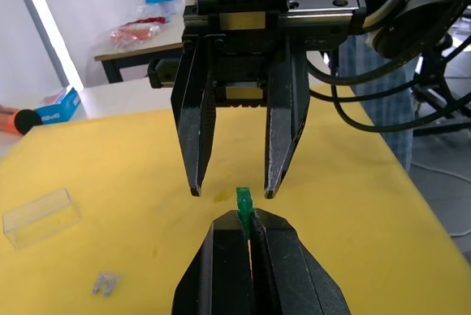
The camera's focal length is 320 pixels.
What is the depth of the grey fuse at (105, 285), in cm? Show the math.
True span ≈ 1.7 cm
Edges: (102, 293), (111, 273)
Apparent span = √((111 - 102)² + (293 - 273)²) = 22 px
Distance from the camera = focal length × true span / apparent span = 320 × 1.7 / 22 = 24.7 cm
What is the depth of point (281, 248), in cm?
7.2
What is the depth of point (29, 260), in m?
0.28
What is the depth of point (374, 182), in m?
0.28
